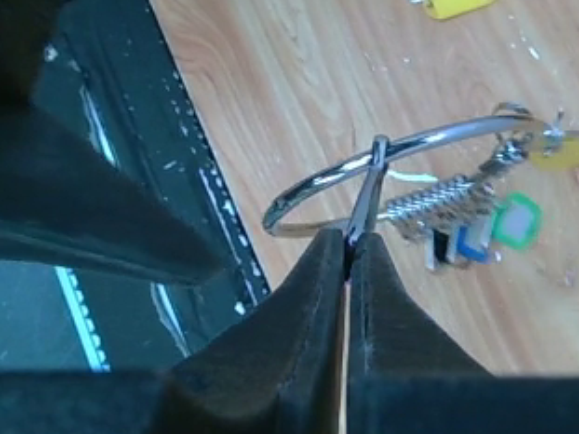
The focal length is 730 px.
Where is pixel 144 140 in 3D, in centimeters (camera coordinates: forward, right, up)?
(49.6, -9.5, 5.2)

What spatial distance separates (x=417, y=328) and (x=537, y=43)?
14.74 inches

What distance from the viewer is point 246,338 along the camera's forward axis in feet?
0.30

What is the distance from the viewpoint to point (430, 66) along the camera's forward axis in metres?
0.44

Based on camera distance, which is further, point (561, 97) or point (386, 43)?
point (386, 43)

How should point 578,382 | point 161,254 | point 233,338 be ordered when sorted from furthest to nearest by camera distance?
1. point 161,254
2. point 233,338
3. point 578,382

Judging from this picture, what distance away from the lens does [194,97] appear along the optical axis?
48.7 centimetres

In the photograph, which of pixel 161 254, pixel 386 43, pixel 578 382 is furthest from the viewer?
pixel 386 43

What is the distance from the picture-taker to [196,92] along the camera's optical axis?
0.49 metres

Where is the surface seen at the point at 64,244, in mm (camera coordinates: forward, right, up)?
(165, -48, -6)

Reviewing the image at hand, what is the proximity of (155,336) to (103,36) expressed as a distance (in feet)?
0.67

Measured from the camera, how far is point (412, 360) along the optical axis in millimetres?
83

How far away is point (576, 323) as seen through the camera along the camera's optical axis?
1.348 feet

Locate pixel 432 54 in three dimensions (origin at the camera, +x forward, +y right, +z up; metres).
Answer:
(0.441, 0.090, 0.101)

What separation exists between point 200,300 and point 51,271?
0.11 meters

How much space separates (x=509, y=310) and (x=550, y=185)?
0.08 metres

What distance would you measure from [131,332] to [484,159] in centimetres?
25.2

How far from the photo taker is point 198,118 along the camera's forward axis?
0.49 meters

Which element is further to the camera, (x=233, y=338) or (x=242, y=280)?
(x=242, y=280)

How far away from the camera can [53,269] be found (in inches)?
20.10

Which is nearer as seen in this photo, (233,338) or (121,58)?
(233,338)

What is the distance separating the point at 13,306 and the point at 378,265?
44.5 centimetres

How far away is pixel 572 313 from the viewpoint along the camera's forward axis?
412mm
